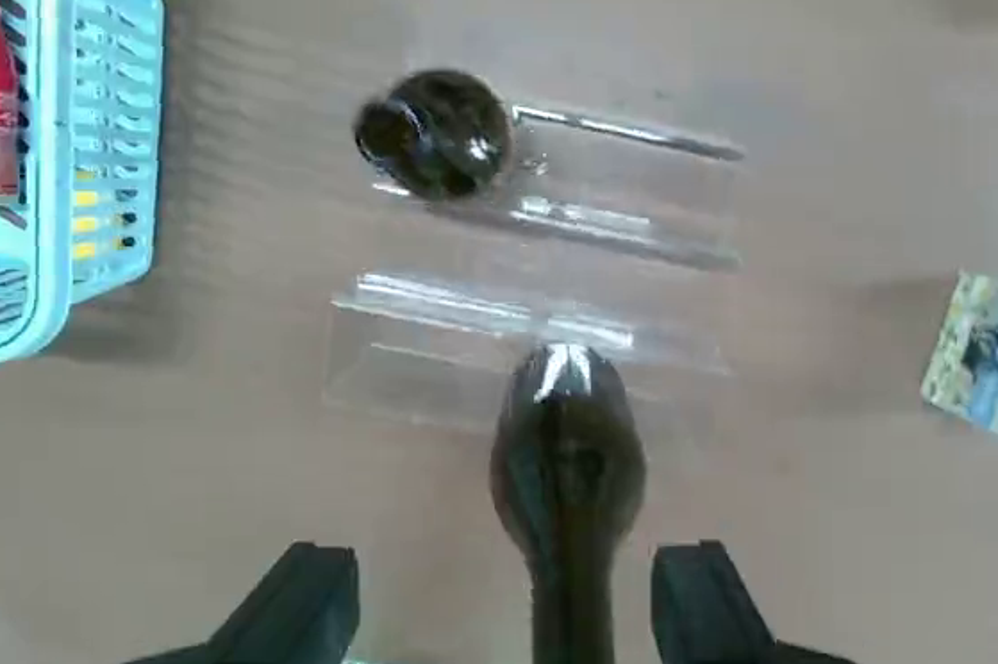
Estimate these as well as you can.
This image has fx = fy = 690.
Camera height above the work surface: 618 millimetres.
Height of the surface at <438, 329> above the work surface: 0 millimetres.
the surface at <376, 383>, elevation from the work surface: 0 millimetres.
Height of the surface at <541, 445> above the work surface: 300 millimetres.
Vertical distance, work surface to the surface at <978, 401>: 71 millimetres.
